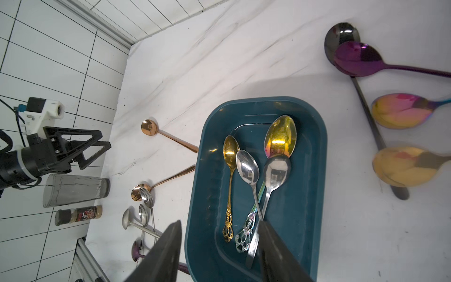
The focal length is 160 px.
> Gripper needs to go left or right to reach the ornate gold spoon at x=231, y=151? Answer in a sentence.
The side of the gripper that the ornate gold spoon at x=231, y=151 is on is the right.
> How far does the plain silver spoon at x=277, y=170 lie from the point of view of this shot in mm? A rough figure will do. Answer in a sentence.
The camera is separated from the plain silver spoon at x=277, y=170 by 225 mm.
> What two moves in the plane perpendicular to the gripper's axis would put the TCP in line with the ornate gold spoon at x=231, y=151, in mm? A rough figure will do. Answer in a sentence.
Move the gripper 18 mm to the right and 43 mm down.
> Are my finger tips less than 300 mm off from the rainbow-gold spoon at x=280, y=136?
Yes.
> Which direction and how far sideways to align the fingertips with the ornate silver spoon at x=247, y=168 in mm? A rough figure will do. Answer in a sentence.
The lateral move that lines the hand up with the ornate silver spoon at x=247, y=168 is 43 mm to the right.
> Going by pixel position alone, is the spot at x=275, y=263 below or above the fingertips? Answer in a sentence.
In the image, the spot at x=275, y=263 is below the fingertips.
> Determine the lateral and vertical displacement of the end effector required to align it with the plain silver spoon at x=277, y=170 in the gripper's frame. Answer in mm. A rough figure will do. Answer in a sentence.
Move the gripper 81 mm to the right and 48 mm down.
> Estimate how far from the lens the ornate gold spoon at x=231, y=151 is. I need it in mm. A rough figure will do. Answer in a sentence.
The ornate gold spoon at x=231, y=151 sits 261 mm from the camera.
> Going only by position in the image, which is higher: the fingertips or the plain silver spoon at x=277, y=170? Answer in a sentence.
The plain silver spoon at x=277, y=170 is higher in the image.
